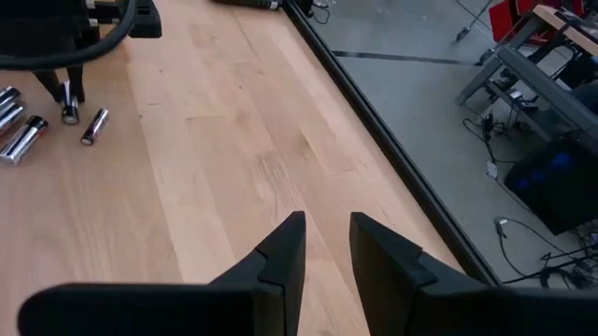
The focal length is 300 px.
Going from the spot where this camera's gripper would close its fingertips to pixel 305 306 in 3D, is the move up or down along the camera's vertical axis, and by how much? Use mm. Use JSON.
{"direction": "down", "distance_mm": 103}

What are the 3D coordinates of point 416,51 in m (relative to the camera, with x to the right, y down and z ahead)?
(1.138, -1.162, 2.939)

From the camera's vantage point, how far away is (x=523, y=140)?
260.8cm

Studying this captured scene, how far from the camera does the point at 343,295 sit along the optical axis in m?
0.28

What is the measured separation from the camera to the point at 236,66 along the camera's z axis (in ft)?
1.43

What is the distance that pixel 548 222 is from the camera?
6.416ft

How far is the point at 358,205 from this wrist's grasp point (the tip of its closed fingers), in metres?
0.26

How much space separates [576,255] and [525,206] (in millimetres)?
393

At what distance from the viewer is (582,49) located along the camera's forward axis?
1915 millimetres

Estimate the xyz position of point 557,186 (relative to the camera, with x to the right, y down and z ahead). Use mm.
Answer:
(1614, 101, 1869)

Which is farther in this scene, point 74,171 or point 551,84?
point 551,84

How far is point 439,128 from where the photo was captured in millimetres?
2238

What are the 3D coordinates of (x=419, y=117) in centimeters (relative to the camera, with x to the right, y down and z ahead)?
(88.0, -39.3, 222.5)

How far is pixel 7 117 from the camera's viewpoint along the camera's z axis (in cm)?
26.5

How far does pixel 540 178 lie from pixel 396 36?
6.053 ft

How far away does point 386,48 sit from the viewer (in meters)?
2.75

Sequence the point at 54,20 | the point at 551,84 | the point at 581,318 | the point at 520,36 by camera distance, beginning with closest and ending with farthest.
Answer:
the point at 581,318, the point at 54,20, the point at 551,84, the point at 520,36

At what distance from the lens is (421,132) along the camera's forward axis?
2.12 metres

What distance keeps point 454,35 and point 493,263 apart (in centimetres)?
307.5

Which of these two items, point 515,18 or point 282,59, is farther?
point 515,18

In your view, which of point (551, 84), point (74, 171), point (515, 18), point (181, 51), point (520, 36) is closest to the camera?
point (74, 171)

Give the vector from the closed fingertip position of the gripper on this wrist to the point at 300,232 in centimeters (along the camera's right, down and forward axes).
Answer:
(-1.1, -0.1, -2.5)

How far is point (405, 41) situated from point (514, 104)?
116.0 cm

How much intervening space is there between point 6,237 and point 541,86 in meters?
2.81

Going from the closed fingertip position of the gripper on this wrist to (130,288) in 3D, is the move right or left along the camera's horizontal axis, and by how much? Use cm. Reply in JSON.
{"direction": "left", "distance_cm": 3.0}

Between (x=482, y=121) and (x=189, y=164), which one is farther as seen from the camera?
(x=482, y=121)

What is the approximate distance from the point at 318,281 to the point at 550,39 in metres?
2.89
